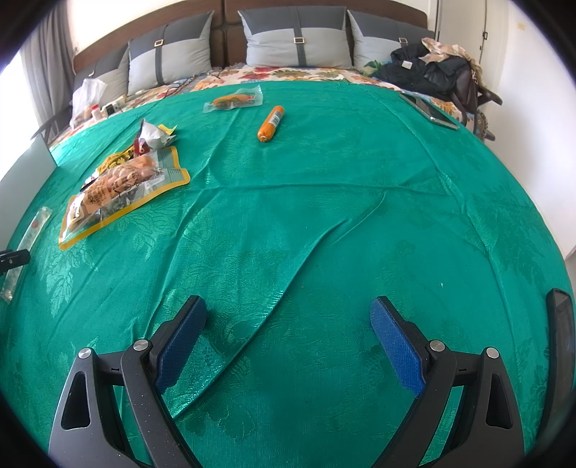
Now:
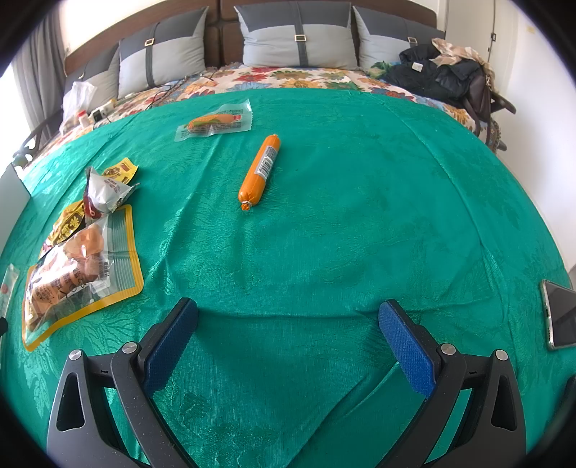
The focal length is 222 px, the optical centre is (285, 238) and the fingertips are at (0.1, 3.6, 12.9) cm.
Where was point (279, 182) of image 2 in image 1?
[284, 131]
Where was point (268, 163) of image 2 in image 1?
[276, 119]
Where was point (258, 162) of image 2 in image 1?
[270, 118]
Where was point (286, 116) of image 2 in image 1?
[287, 98]
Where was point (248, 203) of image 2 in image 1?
[264, 137]
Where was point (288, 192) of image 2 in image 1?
[290, 135]
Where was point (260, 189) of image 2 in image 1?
[272, 131]
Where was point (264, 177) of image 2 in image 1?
[274, 126]
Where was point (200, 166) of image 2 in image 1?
[226, 125]
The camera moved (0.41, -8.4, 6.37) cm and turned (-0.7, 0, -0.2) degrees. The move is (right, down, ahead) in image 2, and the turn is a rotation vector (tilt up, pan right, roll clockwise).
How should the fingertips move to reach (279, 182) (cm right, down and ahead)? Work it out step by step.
Same point in image 1: (284, 131)
Lens distortion: too large to triangulate
Depth by eye ≈ 17.3 cm
Right of the camera = (x − centre x) × depth / focal length = (279 − 285) × 17.3 / 222 = -0.5 cm
Down from the camera = (y − centre y) × depth / focal length = (182 − 238) × 17.3 / 222 = -4.4 cm
Offset = (right, down, depth) − fingertips = (-0.5, -4.4, 17.3) − (0.1, 3.6, 12.9) = (-0.6, -8.0, 4.4) cm
If I closed now, would that point be between the fingertips? no
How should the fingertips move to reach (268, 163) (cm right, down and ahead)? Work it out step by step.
Same point in image 1: (276, 119)
Lens distortion: too large to triangulate
Depth by eye ≈ 17.1 cm
Right of the camera ≈ -1.4 cm
Down from the camera ≈ -6.0 cm
Offset = (right, down, depth) − fingertips = (-1.4, -6.0, 17.1) − (0.1, 3.6, 12.9) = (-1.5, -9.6, 4.2) cm
If I closed now, would that point be between the fingertips? no
